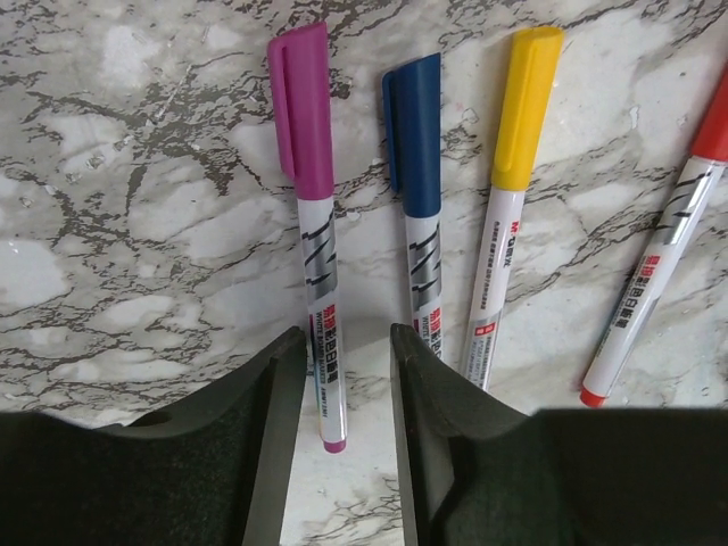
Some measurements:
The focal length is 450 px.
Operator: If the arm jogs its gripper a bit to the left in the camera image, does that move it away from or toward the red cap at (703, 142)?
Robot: Away from.
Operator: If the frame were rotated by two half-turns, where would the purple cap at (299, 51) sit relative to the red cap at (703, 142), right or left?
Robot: Left.
